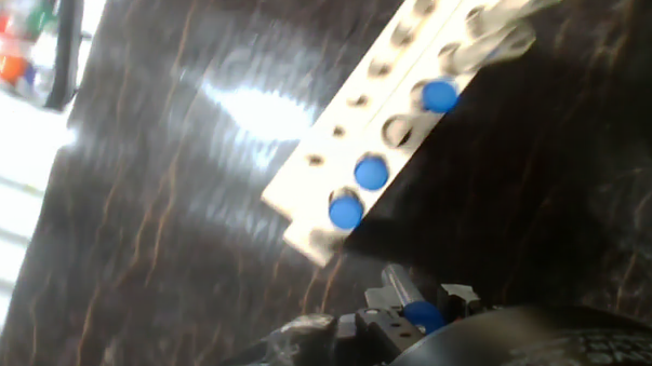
So how far away from us is the surface at (x=121, y=341) in this picture? Use a full sentence.
Answer:
In this image, the depth of the surface at (x=121, y=341) is roughly 16.4 inches.
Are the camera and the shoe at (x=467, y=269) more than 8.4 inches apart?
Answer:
I don't see a shoe.
Locate a rack and estimate the distance from the camera (inches).
Answer:
(x=336, y=145), 15.3 inches
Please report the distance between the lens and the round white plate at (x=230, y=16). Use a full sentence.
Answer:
I don't see any round white plate in this image.
